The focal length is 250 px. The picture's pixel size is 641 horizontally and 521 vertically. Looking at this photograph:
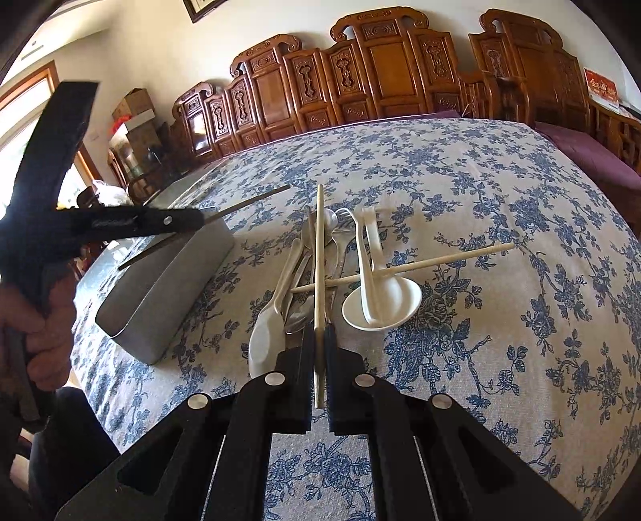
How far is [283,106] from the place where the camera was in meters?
1.210

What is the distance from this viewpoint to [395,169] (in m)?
0.333

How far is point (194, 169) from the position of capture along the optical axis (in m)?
1.652

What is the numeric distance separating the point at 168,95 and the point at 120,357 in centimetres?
220.5

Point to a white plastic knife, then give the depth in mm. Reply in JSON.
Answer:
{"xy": [267, 333], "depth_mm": 174}

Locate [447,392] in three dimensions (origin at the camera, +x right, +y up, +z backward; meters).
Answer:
(0.077, -0.073, -0.120)

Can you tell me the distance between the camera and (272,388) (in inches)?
2.92

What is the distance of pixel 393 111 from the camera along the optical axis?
1.018 m

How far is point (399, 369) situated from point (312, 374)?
8.1 cm

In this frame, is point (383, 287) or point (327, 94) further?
point (327, 94)

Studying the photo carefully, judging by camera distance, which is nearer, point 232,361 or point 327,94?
point 232,361

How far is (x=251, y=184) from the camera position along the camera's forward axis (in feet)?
1.568

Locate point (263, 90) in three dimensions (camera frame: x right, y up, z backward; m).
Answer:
(-0.336, 1.093, -1.184)

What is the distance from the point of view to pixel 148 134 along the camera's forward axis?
1479mm

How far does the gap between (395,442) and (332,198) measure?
306 millimetres

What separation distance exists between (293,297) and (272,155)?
527 millimetres

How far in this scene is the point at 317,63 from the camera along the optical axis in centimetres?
99.3

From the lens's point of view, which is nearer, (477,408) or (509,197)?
(477,408)

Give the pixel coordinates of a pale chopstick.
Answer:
(319, 249)
